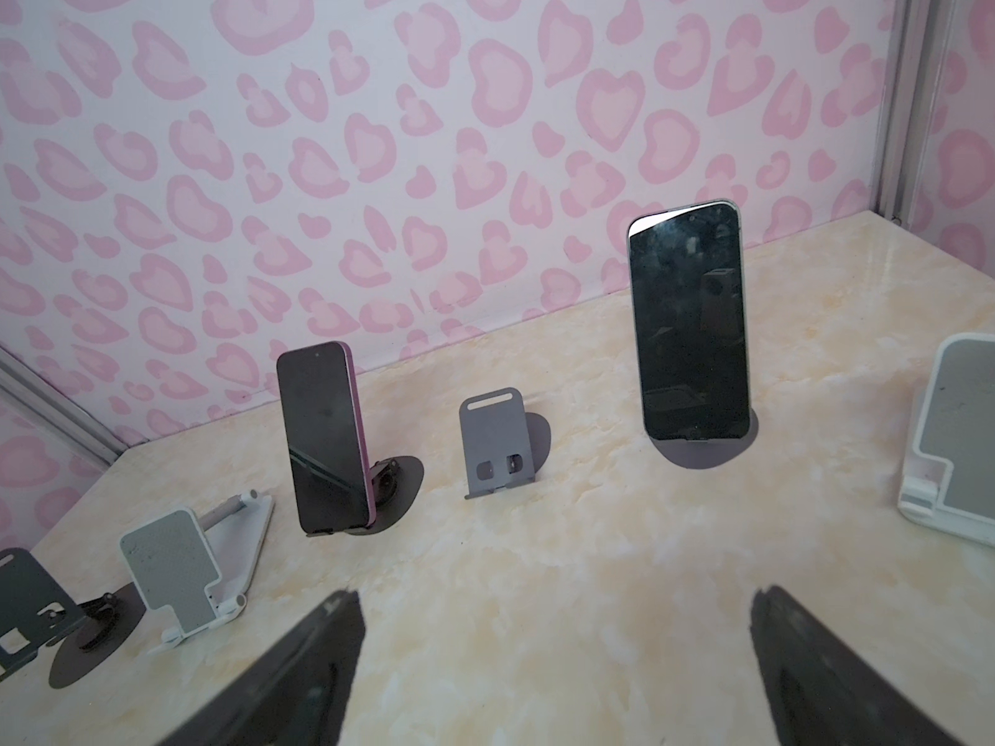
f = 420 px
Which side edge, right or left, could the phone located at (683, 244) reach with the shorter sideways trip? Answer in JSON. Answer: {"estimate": "right"}
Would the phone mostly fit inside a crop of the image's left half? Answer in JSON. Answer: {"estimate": "no"}
